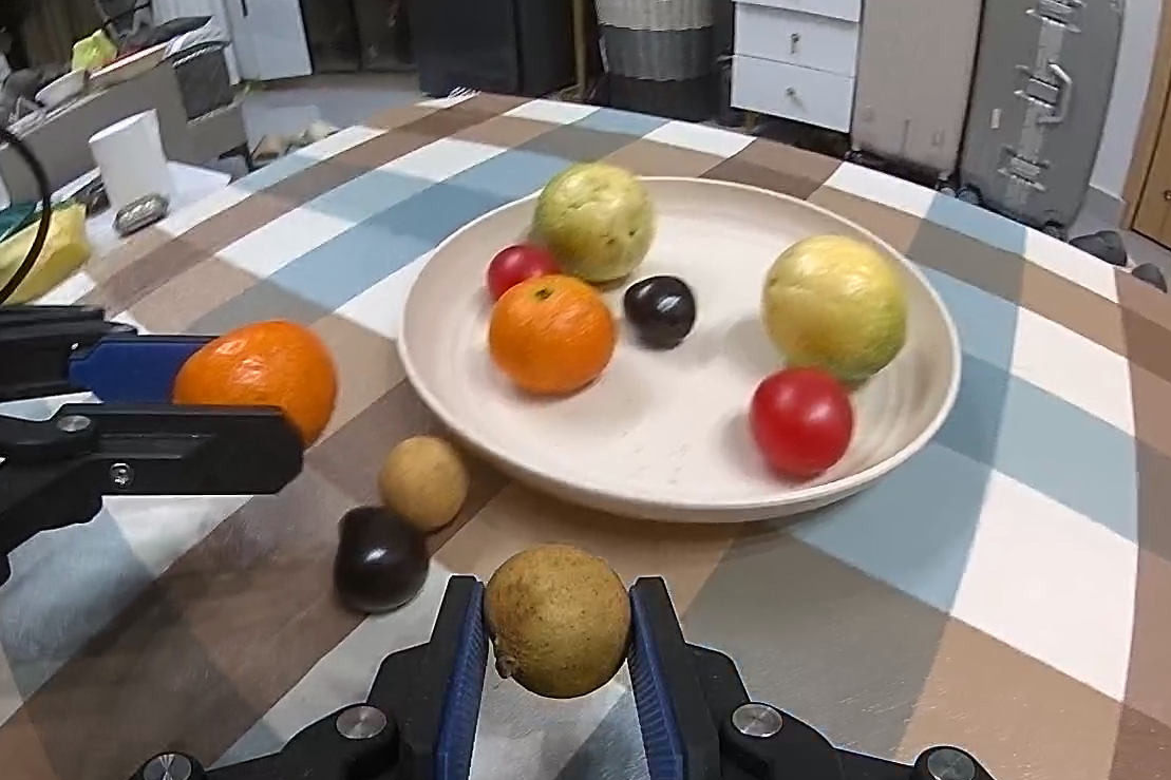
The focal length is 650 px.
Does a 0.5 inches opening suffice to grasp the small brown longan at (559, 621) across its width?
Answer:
No.
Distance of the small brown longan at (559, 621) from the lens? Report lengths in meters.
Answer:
0.106 meters.
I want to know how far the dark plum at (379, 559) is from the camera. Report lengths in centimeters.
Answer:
15.5 centimeters.
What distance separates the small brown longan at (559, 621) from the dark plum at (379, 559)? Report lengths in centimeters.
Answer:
6.6 centimeters.
